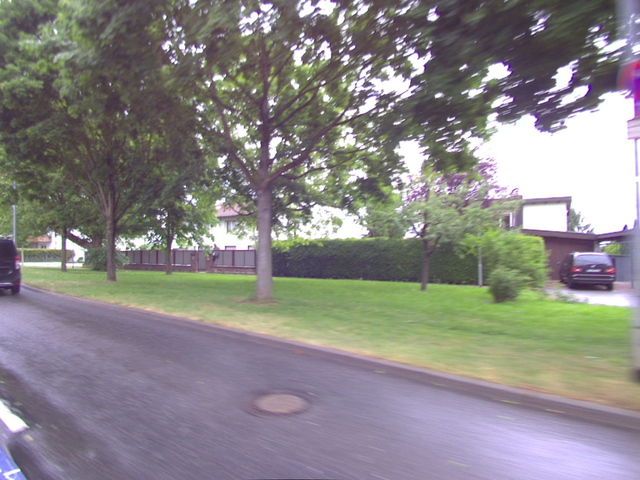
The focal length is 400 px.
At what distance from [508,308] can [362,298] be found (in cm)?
379

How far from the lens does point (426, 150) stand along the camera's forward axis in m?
10.7

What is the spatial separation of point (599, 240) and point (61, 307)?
26495 millimetres

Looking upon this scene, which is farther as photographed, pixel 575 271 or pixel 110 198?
pixel 575 271

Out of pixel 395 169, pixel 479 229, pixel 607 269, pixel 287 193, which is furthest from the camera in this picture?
pixel 607 269

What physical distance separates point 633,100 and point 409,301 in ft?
26.2

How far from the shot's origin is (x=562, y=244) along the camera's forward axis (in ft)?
79.6

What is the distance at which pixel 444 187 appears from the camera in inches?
718

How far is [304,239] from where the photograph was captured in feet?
76.4

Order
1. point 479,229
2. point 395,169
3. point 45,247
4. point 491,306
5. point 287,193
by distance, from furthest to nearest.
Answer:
point 45,247 > point 479,229 > point 287,193 > point 395,169 > point 491,306

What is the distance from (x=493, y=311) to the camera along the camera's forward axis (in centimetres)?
980

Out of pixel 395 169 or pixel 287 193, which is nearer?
pixel 395 169

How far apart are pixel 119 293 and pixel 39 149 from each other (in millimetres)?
9076

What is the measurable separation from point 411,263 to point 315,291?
10638mm

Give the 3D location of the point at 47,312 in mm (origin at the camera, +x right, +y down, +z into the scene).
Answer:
(-6200, 1602, 8740)

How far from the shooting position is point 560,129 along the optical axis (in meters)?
7.37

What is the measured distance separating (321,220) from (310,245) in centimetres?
345

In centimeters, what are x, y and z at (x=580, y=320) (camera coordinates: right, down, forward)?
(540, 163, 866)

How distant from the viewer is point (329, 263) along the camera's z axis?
25717 mm

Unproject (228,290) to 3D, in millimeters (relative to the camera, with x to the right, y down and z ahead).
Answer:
(-3267, 1751, 14084)

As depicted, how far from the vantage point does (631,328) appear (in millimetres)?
7707

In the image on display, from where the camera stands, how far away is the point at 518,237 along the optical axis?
1394cm

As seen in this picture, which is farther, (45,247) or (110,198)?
(45,247)
